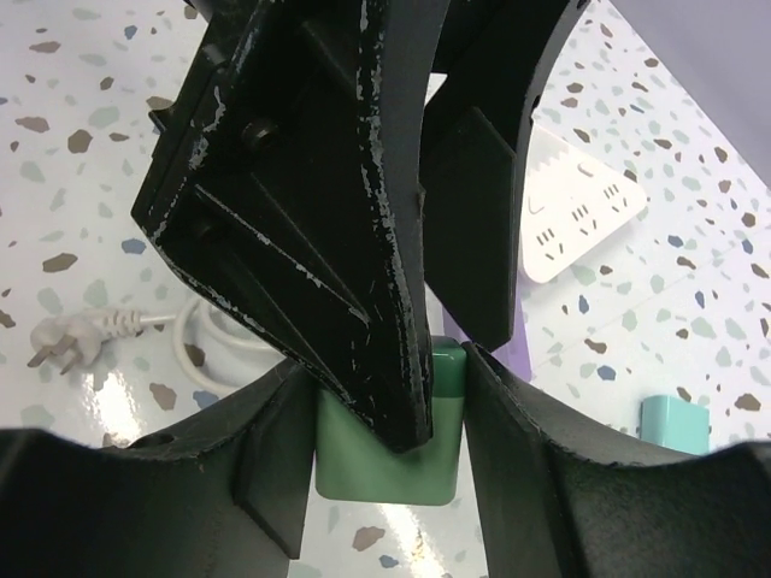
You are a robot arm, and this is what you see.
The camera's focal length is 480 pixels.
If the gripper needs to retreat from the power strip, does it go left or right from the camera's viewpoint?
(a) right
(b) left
b

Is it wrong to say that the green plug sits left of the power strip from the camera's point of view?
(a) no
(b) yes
a

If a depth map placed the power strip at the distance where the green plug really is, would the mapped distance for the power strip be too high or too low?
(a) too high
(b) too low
b

